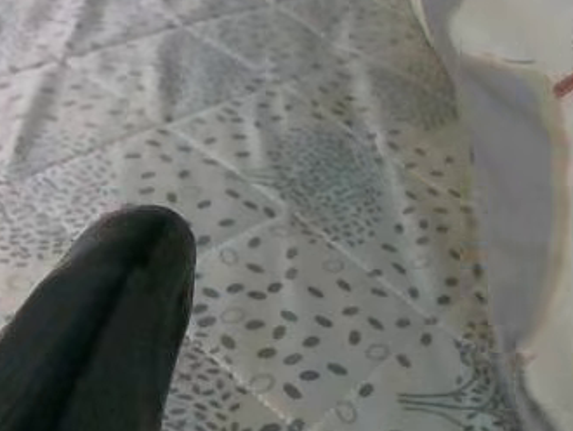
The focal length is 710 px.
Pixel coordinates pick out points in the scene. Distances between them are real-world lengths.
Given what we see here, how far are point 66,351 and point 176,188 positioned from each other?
33.3 centimetres

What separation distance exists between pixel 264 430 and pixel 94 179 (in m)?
0.180

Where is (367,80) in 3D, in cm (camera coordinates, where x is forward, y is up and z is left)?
(53.1, 10.2, -6.2)

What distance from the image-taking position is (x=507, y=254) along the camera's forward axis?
1.073 feet

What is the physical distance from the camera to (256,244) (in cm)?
36.9

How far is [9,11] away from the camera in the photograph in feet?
1.767

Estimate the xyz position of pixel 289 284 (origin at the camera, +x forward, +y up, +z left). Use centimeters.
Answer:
(34.8, -3.4, -0.2)

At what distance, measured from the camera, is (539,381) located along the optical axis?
0.271m

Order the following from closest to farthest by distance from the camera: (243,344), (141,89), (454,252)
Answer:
(243,344)
(454,252)
(141,89)

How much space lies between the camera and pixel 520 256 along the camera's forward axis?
315mm

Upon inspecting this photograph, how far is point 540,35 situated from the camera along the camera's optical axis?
0.359 metres

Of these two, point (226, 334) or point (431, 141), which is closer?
point (226, 334)

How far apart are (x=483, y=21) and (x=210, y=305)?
0.778ft

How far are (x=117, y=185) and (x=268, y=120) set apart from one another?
0.382 ft

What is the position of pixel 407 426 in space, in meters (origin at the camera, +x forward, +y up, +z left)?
(0.292, -0.088, -0.051)

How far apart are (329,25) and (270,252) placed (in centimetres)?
29.6

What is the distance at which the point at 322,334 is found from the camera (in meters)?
0.325

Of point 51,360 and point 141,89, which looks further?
point 141,89

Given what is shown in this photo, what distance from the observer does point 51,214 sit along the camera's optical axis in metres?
0.372

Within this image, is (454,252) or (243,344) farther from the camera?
(454,252)

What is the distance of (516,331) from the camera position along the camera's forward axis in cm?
29.9

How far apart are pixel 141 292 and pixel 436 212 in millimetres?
352

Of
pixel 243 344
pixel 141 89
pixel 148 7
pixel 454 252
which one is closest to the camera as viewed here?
pixel 243 344
